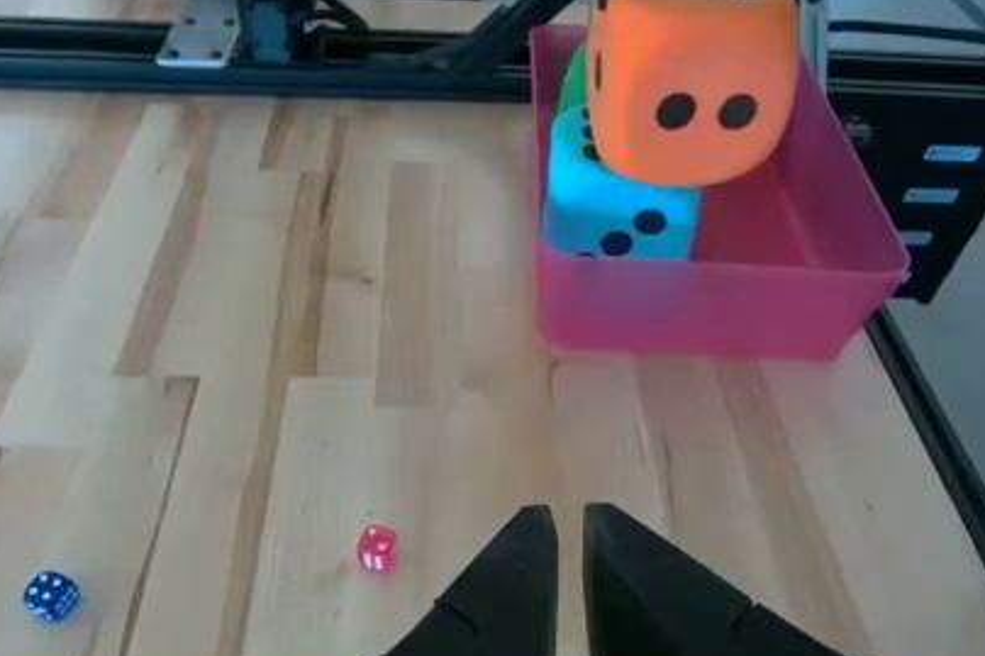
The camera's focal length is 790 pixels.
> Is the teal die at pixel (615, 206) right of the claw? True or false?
True.
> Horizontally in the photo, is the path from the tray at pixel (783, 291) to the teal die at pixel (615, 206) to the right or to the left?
Left.
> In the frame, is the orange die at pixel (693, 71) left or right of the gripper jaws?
Right.
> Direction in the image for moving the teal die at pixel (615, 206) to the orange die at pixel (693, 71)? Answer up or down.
Up.
